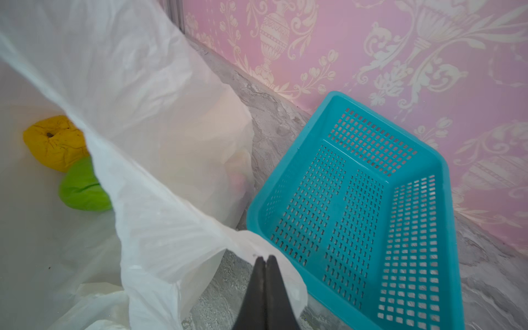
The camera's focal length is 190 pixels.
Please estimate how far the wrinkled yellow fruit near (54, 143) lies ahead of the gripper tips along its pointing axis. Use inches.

6.7

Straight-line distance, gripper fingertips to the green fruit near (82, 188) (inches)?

10.1

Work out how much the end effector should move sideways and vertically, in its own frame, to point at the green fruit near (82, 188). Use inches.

8.6 left, 1.6 down

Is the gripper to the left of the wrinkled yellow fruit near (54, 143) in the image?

no

